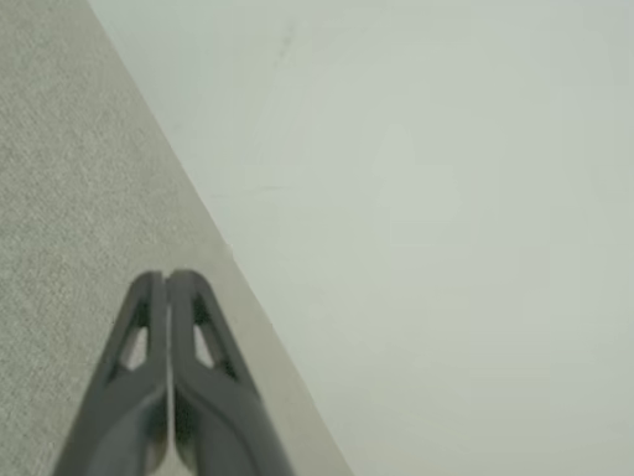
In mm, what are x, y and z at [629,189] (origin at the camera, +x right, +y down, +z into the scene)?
(301, -51, 700)

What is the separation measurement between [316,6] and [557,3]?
8.04 inches

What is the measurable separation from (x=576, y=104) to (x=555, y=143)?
0.133 feet

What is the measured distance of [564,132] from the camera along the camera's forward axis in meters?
0.652

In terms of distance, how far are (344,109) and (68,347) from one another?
50.2 centimetres

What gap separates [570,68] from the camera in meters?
0.617

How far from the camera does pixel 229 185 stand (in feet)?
2.278

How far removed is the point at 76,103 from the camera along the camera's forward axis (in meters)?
0.265

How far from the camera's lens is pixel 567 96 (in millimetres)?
630

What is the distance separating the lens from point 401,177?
0.681 metres

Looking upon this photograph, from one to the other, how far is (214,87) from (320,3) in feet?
0.443

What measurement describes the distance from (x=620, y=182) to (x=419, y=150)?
195 millimetres

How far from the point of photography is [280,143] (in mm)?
682

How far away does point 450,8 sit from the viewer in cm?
59.8

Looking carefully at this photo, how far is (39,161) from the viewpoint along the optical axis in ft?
0.710

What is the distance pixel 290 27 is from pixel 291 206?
0.681 ft

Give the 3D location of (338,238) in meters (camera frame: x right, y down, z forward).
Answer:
(0.021, 0.001, 0.739)

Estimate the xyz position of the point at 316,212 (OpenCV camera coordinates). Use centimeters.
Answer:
(-0.4, -2.9, 72.7)
